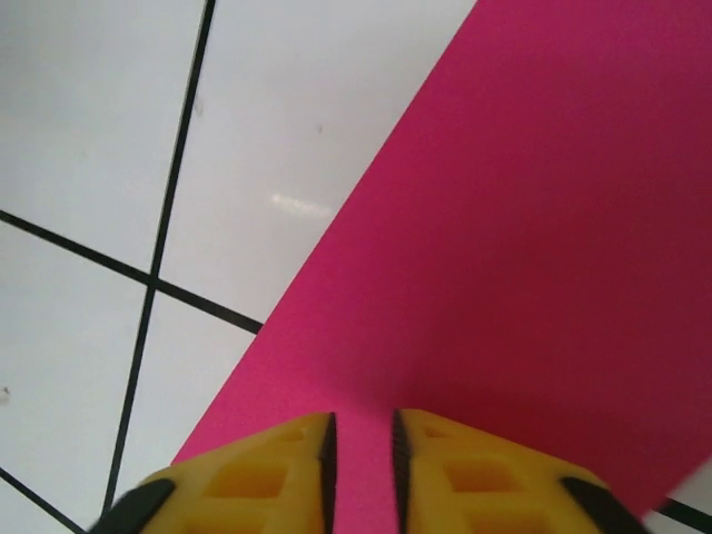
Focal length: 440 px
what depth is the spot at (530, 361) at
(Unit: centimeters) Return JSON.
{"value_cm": 9.9}
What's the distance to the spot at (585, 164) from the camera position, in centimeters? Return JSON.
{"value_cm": 9.2}
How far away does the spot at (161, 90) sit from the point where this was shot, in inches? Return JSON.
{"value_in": 5.2}
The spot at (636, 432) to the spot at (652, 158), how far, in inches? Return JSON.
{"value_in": 2.2}
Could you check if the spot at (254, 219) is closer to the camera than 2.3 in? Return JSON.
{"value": false}
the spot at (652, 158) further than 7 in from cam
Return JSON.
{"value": false}
